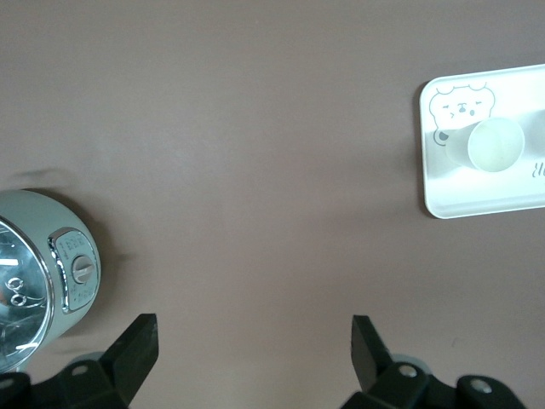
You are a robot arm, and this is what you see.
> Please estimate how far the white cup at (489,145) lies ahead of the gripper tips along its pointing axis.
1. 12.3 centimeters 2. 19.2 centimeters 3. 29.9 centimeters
3.
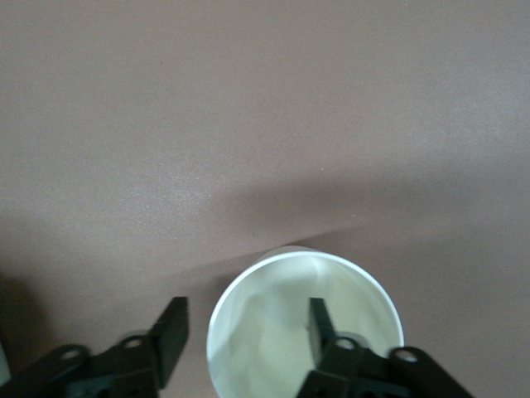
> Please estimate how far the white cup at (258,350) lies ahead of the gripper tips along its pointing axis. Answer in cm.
2.0 centimeters
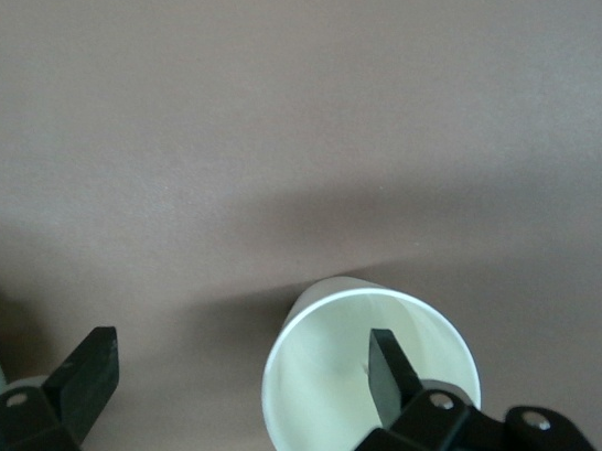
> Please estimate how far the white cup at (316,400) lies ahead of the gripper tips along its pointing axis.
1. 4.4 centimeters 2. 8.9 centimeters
1.
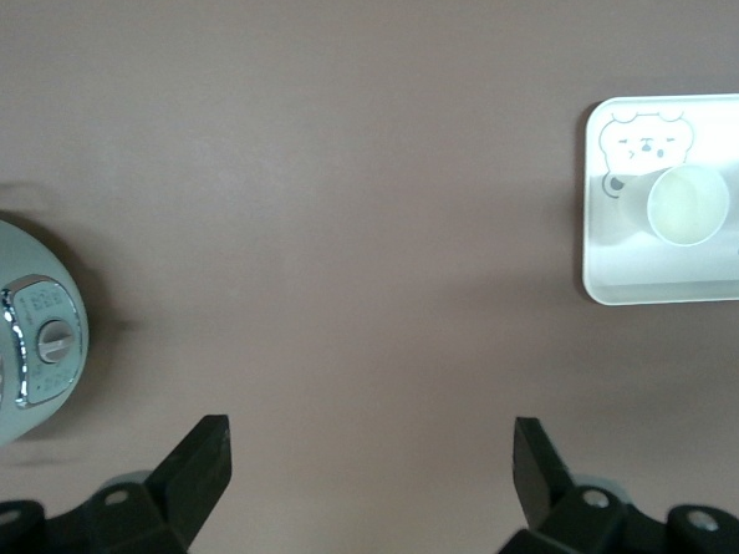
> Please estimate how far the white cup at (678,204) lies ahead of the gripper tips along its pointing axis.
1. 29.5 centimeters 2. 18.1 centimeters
1.
